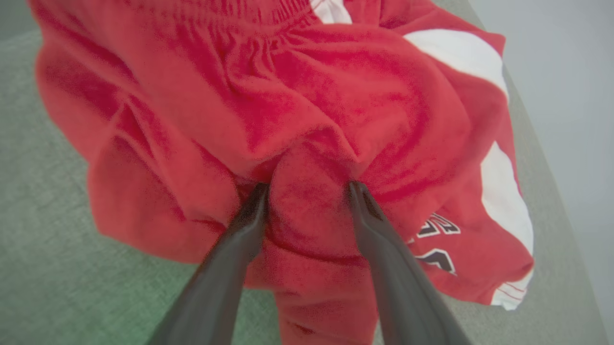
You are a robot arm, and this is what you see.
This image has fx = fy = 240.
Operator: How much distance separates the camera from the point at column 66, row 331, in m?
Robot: 0.070 m or so.
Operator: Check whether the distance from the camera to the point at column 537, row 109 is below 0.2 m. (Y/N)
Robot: N
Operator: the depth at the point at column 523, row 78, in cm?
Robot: 30.1 cm.
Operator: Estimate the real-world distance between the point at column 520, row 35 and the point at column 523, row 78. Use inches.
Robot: It comes to 2.3 in.
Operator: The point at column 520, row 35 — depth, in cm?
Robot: Its depth is about 27.7 cm.
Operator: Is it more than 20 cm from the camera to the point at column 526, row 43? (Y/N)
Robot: Y
